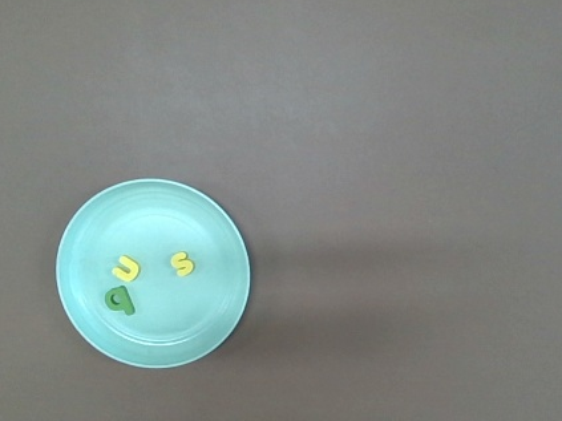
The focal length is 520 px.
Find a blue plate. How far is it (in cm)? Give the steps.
Pixel: (153, 260)
Opposite edges: (56, 273), (249, 273)
Size in pixels = 249 - 56 = 193 px
Real size ~ 19.9 cm
Depth = focal length * real size / size in pixels = 520 * 19.9 / 193 = 53.6 cm
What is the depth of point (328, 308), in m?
0.554
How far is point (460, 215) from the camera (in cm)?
53.7
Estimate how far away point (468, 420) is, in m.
0.570
